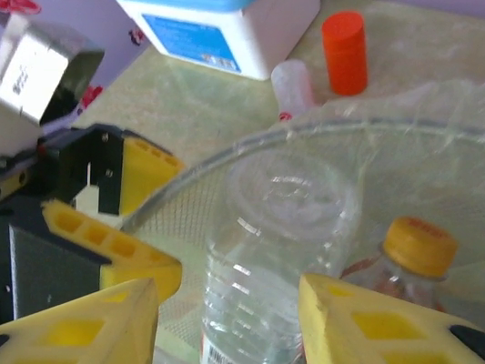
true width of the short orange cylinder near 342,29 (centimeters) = 5.1
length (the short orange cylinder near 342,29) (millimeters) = 114
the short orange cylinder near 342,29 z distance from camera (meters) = 0.431
